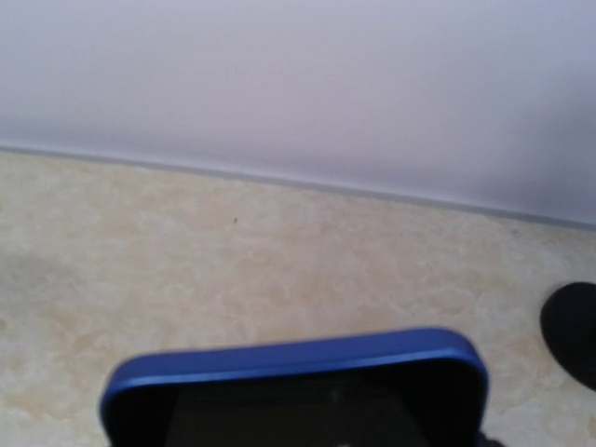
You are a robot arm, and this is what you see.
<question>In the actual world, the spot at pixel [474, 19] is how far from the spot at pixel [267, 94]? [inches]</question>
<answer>8.0 inches</answer>
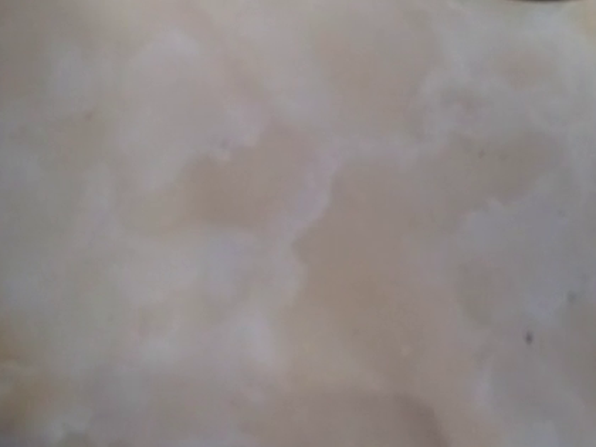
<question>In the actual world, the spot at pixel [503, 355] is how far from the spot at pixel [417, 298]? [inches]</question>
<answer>0.8 inches</answer>
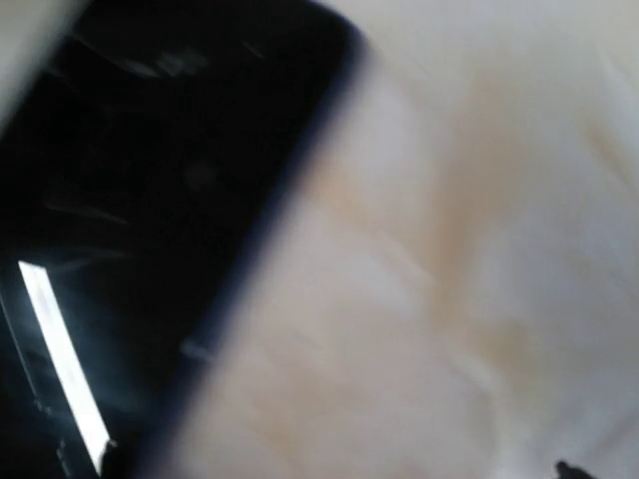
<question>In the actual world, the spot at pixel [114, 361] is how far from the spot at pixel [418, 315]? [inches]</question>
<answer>2.7 inches</answer>
